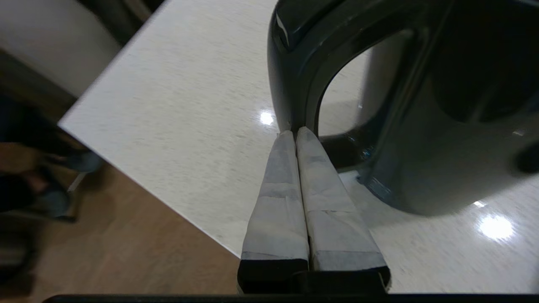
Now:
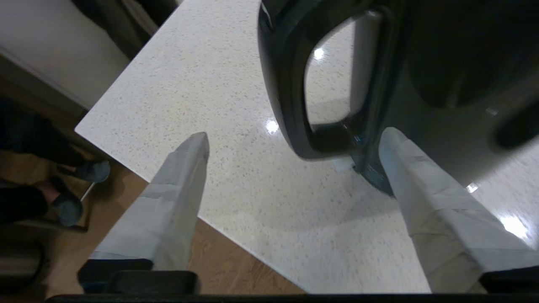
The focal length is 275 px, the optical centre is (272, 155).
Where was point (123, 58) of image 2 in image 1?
[113, 44]
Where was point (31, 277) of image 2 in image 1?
[17, 266]
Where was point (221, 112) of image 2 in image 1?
[216, 112]
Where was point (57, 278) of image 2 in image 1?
[45, 268]
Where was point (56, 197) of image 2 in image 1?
[44, 187]
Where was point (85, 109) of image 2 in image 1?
[74, 97]
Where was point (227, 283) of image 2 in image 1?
[218, 277]
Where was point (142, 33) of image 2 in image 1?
[134, 19]
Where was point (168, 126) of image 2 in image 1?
[160, 124]
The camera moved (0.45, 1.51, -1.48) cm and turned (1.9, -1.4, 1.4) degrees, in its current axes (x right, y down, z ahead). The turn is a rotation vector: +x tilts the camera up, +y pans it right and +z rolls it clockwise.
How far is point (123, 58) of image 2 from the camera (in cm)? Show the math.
Match in image 1: (113, 44)
Lens distortion: small
Corrected for the turn = (113, 44) rotated by (-1.9, 1.4, -1.4) degrees = (121, 60)
Parallax in x = 121 - 123 = -2 px, too small to triangulate
Depth ~ 134.0 cm
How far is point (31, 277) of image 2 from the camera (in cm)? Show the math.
Match in image 1: (17, 266)
Lens distortion: too large to triangulate
Depth ~ 128.1 cm
